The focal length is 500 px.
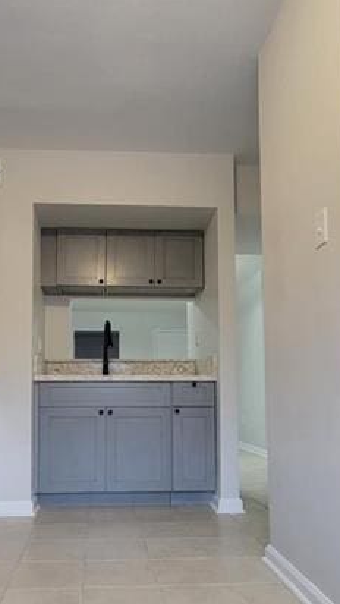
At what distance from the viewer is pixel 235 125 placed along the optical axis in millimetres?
3234

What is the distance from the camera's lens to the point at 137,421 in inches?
131

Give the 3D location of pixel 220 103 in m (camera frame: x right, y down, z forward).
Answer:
(0.27, -1.09, 3.00)

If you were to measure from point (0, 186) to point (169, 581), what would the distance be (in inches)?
104

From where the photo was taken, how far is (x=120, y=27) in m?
2.37

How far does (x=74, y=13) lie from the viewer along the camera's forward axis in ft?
7.47

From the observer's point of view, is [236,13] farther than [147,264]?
No

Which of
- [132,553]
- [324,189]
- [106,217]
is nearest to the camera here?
[324,189]

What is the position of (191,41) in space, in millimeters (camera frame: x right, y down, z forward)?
(87, -1174, 2494)

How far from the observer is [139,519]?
288cm

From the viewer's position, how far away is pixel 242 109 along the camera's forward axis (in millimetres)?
3063

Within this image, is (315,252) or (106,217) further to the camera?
(106,217)

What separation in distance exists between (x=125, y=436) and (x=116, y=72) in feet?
7.05

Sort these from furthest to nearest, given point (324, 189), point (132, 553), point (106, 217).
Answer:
point (106, 217) > point (132, 553) > point (324, 189)

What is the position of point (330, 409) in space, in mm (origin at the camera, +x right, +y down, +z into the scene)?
(519, 357, 1625)

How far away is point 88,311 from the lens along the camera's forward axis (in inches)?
160

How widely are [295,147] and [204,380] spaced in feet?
5.90

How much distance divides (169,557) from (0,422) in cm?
147

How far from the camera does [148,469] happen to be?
3271 millimetres

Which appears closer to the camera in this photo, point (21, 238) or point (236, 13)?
point (236, 13)

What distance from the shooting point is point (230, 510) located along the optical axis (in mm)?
3136

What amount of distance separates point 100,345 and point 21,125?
1.70m

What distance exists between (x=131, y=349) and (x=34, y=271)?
112cm
